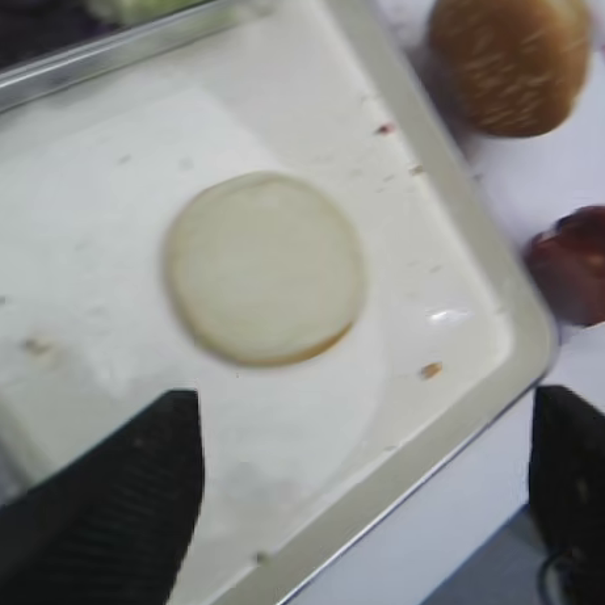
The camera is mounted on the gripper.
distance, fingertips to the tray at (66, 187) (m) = 0.207
